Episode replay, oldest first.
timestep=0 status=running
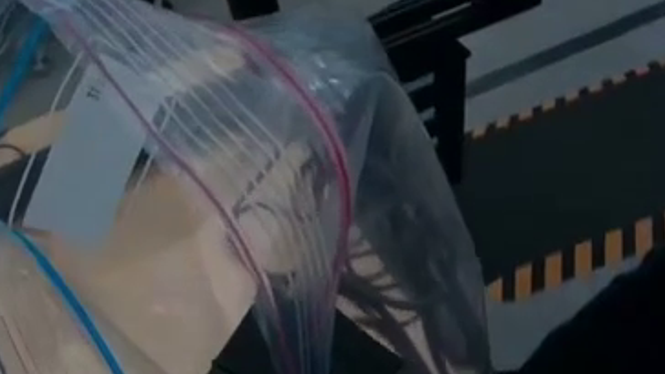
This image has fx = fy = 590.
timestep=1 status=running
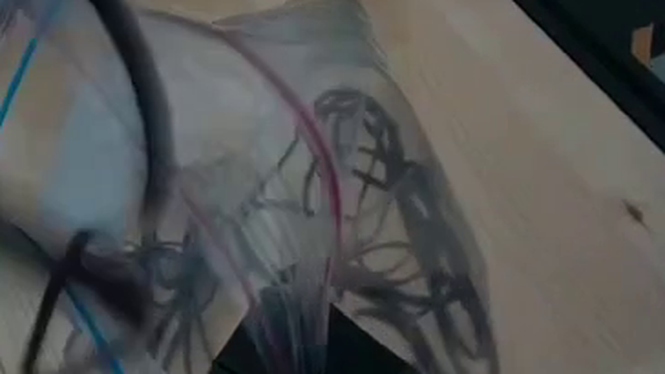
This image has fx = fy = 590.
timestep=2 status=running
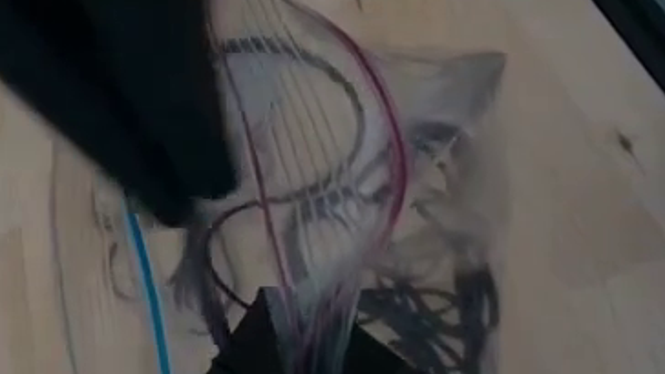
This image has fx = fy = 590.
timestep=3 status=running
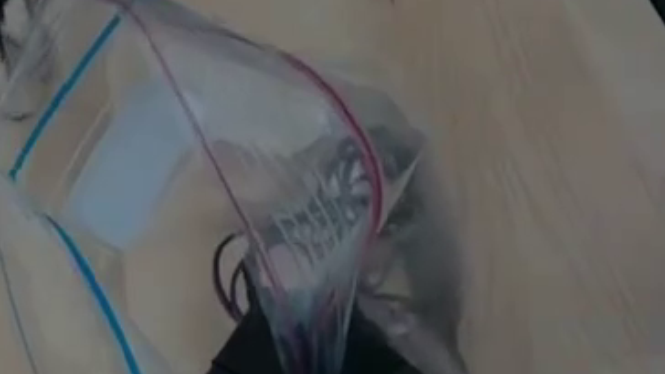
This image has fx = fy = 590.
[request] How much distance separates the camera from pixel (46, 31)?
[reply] roughly 0.32m
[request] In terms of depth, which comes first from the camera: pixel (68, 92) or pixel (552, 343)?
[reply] pixel (552, 343)
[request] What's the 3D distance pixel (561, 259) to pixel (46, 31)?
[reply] roughly 0.28m
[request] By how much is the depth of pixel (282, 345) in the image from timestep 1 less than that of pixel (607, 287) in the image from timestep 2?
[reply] 0.17m
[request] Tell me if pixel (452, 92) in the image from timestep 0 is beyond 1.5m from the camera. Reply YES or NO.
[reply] NO
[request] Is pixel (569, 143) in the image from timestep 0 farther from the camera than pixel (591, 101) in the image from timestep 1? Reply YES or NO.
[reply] YES
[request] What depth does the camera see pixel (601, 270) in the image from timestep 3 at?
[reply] roughly 0.23m
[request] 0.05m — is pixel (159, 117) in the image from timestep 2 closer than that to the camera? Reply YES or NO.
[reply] NO
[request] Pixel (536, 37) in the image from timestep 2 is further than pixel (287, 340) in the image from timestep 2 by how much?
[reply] roughly 0.22m
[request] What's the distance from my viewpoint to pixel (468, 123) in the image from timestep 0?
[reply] roughly 1.60m
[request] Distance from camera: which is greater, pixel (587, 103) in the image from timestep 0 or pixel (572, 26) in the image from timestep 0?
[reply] pixel (572, 26) in the image from timestep 0
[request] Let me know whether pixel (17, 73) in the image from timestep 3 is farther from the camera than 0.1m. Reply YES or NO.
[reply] YES
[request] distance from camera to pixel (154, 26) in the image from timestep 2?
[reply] roughly 0.09m
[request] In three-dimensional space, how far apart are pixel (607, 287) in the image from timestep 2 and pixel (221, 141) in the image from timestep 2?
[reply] roughly 0.21m
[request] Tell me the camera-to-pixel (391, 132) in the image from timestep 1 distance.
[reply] roughly 0.29m
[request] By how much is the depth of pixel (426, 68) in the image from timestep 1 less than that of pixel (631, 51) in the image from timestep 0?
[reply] 1.39m
